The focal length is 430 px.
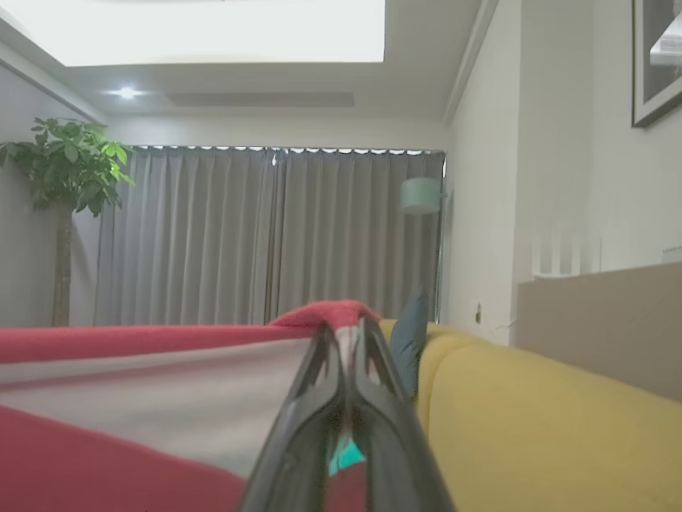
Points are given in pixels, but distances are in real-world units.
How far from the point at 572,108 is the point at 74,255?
11.479 feet

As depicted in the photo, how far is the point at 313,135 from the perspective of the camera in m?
3.792

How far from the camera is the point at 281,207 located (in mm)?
3755

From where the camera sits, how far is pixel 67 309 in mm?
3160

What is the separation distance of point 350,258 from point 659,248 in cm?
260.0

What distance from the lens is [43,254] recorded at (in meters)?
3.111

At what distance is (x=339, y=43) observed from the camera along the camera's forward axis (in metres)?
2.788

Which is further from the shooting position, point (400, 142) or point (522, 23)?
point (400, 142)

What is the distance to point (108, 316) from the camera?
145.97 inches

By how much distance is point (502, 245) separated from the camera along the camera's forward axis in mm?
1779

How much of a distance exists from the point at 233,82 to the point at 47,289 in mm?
2068

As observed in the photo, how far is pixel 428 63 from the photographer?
2938 millimetres

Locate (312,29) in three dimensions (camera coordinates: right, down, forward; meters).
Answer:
(-0.170, -1.345, 2.679)

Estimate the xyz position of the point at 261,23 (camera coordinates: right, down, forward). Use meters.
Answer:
(-0.468, -1.369, 2.667)

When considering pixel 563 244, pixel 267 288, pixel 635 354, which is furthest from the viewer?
pixel 267 288

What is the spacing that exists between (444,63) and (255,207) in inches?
72.87

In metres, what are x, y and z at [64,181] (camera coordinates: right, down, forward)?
(-1.897, -0.511, 2.987)

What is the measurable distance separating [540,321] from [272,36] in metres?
2.360

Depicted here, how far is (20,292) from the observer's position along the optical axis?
2886mm

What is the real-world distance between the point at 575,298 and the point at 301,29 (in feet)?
7.570

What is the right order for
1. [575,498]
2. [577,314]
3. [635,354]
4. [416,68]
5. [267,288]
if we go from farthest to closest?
[267,288], [416,68], [577,314], [635,354], [575,498]

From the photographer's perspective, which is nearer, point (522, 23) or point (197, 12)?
point (522, 23)
